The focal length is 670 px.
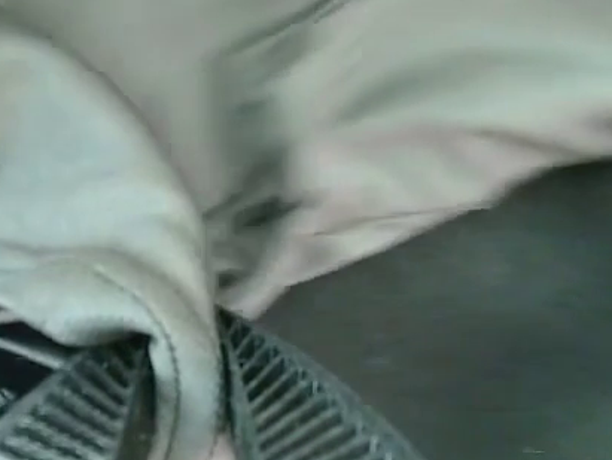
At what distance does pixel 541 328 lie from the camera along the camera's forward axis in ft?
0.810

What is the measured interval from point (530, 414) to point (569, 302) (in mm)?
42

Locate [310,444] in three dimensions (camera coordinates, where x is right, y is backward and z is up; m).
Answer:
(0.001, -0.097, -0.031)

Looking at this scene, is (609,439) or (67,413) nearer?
(67,413)

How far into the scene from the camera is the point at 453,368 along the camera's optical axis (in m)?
0.248

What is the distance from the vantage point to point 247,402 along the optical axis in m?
0.107

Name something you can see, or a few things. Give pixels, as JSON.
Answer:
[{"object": "grey shirt", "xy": [311, 76]}]

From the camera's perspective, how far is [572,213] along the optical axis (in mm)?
246

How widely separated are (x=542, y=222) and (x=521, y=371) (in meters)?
0.054

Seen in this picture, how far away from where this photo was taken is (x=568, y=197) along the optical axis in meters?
0.246

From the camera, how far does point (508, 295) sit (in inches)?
9.73

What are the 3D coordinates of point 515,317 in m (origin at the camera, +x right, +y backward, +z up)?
(0.075, -0.247, -0.032)

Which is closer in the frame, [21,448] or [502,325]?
[21,448]

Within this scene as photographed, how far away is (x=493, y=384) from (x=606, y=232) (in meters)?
0.067

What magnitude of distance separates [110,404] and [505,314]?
0.579 ft

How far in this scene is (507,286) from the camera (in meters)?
0.247

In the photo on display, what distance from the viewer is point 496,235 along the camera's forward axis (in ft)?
0.809
